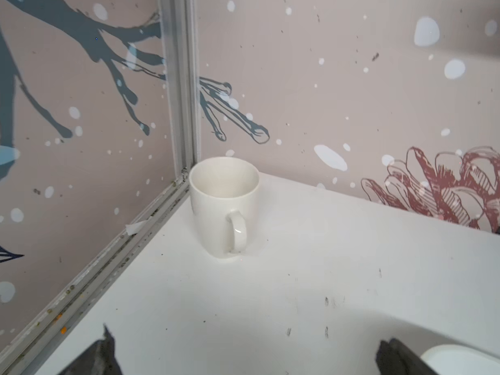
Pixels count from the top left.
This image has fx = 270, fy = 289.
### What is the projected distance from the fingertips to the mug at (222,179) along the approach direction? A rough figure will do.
0.26 m.

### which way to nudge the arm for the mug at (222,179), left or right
Left.

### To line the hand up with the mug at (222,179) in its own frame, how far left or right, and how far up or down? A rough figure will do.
Left 0.03 m / down 0.05 m.

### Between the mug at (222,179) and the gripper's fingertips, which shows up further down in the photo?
The gripper's fingertips.

